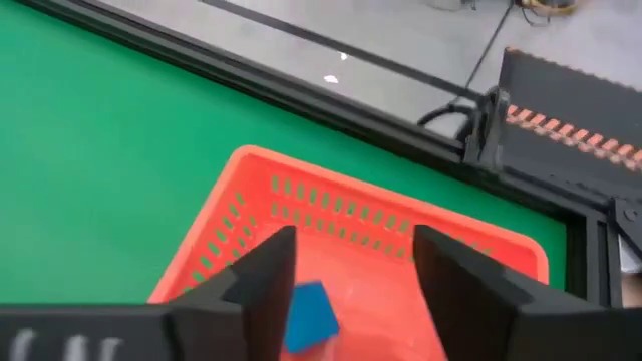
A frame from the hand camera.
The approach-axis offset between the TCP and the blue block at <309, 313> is 3.2 centimeters.
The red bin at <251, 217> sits 18.0 centimeters from the camera.
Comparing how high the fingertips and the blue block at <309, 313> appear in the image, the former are higher.
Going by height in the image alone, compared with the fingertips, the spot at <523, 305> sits lower.
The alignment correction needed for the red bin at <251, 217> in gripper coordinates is 5.0 centimeters left and 2.6 centimeters down.
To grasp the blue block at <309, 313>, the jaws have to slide left.
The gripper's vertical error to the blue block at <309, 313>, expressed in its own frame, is 6.1 centimeters down.
